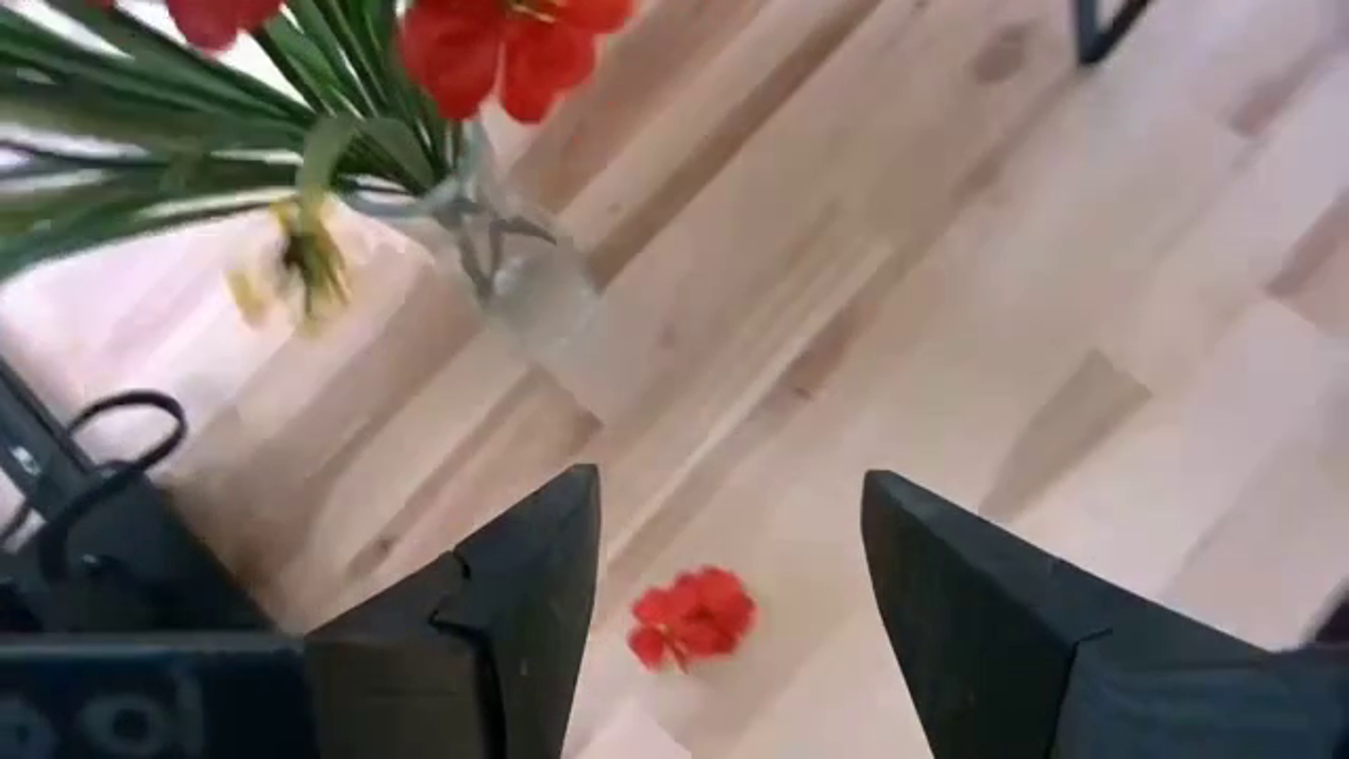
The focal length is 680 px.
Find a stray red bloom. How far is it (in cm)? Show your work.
Pixel: (696, 614)
Edge pixels: (629, 637), (750, 600)
Size in pixels = √((750 - 629)² + (637 - 600)²) = 127 px
Physical size ≈ 5.3 cm
Depth = focal length · physical size / size in pixels = 680 · 5.3 / 127 = 28.4 cm
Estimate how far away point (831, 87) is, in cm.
33.3
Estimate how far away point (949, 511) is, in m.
0.089
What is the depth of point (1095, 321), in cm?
30.2
